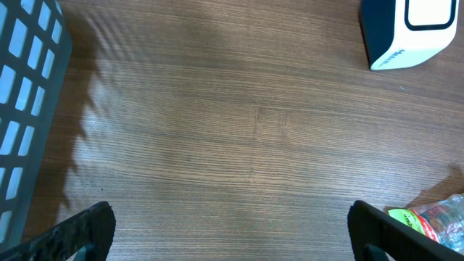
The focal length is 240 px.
Q1. Compute the x-y correction (gripper frame, no approach) needed to point the gripper at the white barcode scanner. A rough figure will do.
A1. Right: 21 cm, up: 6 cm.

Q2. How should I move — left/right, up/down — so the gripper aims at the grey plastic basket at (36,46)? A rough figure will do.
A2. Left: 17 cm, up: 5 cm.

Q3. how far ahead of the gripper tips is the grey plastic basket along its axis
A rough figure will do.
A3. 14 cm.

Q4. How far in front of the tool tip does the white barcode scanner sit along the tool axis, ignoring sideways offset? A rough figure will do.
A4. 23 cm.

